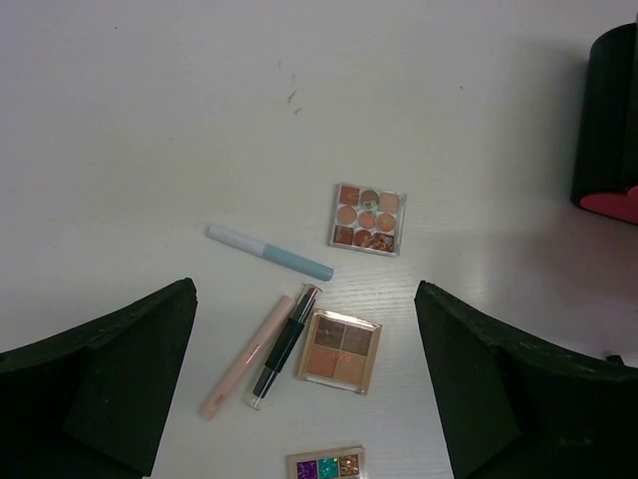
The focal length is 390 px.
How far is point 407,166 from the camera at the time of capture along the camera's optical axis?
41.0cm

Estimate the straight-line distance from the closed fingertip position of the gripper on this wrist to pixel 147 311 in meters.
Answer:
0.058

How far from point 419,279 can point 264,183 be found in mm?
182

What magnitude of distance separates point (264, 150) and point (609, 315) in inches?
15.88

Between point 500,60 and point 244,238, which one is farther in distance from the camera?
point 500,60

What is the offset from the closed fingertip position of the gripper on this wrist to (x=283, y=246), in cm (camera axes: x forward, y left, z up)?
(23.1, 3.1, 1.2)

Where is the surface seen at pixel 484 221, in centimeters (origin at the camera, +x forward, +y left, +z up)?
(41.2, -17.2, 2.0)

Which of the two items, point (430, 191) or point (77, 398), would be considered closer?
point (77, 398)

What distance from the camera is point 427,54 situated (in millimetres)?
435

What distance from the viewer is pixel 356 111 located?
41.3cm

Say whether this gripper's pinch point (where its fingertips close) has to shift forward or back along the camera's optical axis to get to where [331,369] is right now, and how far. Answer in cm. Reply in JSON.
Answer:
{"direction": "forward", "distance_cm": 21.6}

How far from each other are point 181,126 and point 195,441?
29.6cm

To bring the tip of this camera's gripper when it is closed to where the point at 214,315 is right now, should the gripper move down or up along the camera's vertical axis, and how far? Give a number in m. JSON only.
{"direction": "down", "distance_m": 0.052}

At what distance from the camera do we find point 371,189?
398 millimetres

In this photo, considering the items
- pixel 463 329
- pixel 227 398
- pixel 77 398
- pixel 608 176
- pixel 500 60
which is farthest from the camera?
pixel 500 60

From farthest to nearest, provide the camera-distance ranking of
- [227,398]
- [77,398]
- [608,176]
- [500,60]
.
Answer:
[500,60] → [608,176] → [227,398] → [77,398]

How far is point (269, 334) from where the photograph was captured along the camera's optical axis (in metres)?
0.361

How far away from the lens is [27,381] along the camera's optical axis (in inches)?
2.59

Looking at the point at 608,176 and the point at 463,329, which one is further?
the point at 608,176

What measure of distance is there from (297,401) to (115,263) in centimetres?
21.1

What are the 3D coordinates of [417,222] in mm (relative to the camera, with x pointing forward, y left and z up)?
(402, -97, 18)

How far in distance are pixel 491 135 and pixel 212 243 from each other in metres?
0.320

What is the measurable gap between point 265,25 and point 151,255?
269 mm

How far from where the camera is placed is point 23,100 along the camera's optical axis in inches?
14.64

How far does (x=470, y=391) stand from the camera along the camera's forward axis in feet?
0.314

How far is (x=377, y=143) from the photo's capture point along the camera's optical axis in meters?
0.411

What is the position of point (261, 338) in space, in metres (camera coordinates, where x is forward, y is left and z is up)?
(0.360, 0.056, -0.091)
